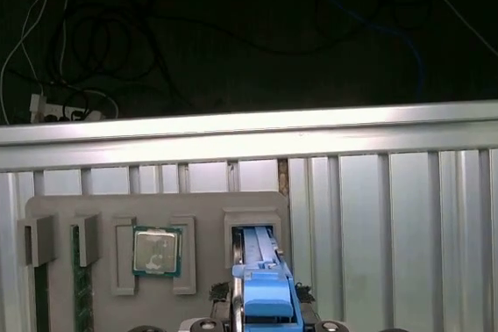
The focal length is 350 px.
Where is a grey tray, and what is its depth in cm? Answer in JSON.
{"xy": [89, 207], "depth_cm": 27.1}
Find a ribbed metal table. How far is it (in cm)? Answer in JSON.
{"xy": [388, 216], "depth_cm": 27.5}
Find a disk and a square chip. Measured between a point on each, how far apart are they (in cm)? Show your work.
Disk: at (257, 250), depth ≈ 18.1 cm
Square chip: at (156, 250), depth ≈ 25.9 cm
Difference in the image plane ≈ 7.2 cm
Depth difference = 25.9 − 18.1 = 7.8 cm
Total distance = √(difference in the image plane² + depth difference²) = √(7.2² + 7.8²) = 10.6 cm
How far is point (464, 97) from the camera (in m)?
1.08
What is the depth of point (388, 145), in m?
0.27
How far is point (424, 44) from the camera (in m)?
1.08
